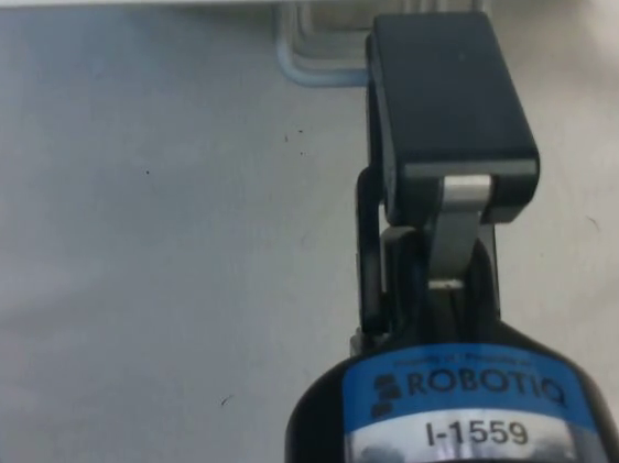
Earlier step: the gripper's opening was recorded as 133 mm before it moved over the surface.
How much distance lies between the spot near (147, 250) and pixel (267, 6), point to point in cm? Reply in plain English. Straight-line distance, the spot near (147, 250) to pixel (267, 6): 22.1 cm.
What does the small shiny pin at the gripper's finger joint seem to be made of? Silvery metal
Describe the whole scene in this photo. A black robotic gripper with a printed label reaches up from the bottom right over a plain, pale grey surface. A few small dark specks are scattered on the surface. At the top edge there is a pale strip and part of a clear or whitish object with rounded corners, partly hidden by the gripper.
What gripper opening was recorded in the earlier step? 133 mm
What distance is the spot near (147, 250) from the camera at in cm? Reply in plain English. The estimated depth of the spot near (147, 250) from the camera is 56.5 cm.
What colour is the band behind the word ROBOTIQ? The band behind the word is blue.
